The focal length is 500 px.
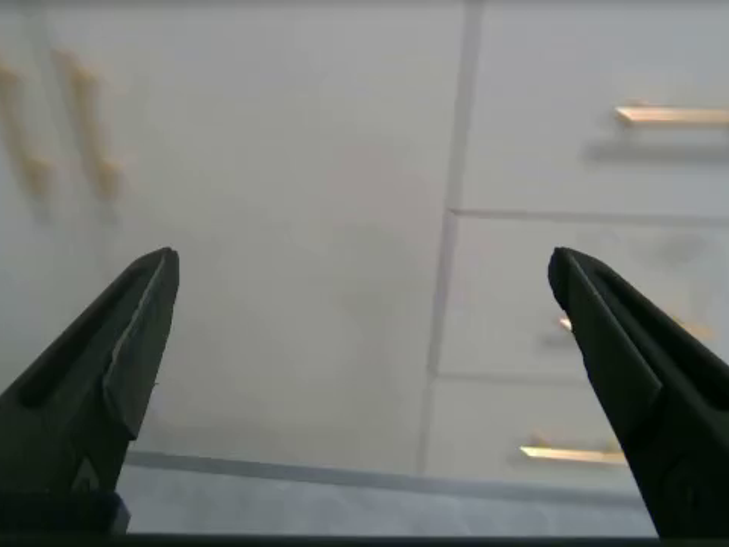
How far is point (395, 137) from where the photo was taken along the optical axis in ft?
1.651

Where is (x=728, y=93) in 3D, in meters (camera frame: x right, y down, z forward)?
(0.328, -0.163, 0.467)

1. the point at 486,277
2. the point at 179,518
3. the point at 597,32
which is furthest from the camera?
the point at 179,518

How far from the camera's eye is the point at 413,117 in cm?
49.2

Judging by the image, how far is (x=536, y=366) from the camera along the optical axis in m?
0.665

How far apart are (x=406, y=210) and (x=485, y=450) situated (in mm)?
432

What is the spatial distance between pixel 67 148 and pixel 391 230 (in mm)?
367

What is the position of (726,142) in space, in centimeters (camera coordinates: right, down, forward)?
(34.4, -12.5, 49.2)

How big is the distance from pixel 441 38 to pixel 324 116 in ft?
0.427

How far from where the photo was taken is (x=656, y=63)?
0.455 metres

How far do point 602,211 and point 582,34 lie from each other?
18.2 cm

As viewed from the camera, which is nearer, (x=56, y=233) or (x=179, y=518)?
(x=56, y=233)

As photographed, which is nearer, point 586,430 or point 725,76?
point 725,76

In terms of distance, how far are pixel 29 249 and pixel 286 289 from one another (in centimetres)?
33.2

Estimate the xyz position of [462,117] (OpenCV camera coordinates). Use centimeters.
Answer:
(9.5, -15.2, 49.0)

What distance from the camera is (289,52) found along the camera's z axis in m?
0.462

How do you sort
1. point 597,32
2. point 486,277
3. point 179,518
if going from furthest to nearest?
point 179,518
point 486,277
point 597,32

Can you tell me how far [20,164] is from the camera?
527 millimetres

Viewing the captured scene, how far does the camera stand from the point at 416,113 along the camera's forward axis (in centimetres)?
48.9

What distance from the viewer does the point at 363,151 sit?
1.683 ft

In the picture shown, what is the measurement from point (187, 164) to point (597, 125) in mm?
420

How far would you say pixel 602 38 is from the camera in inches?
17.59

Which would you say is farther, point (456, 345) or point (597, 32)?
point (456, 345)
